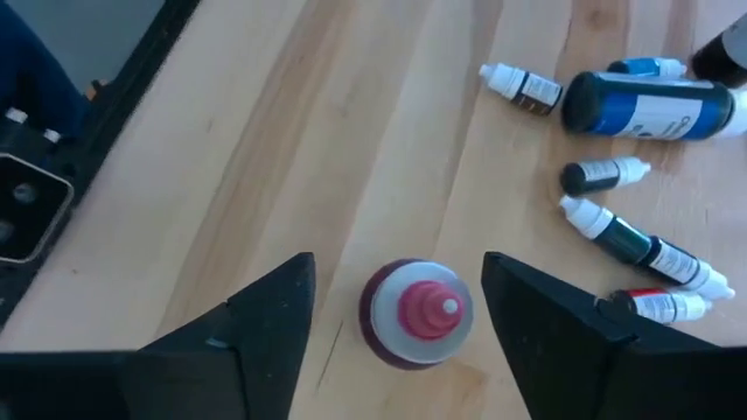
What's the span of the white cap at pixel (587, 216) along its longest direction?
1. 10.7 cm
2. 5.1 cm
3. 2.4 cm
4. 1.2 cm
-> 3.
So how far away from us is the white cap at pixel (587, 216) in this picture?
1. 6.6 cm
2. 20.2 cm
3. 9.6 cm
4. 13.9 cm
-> 2.
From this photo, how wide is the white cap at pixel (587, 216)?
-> 1.6 cm
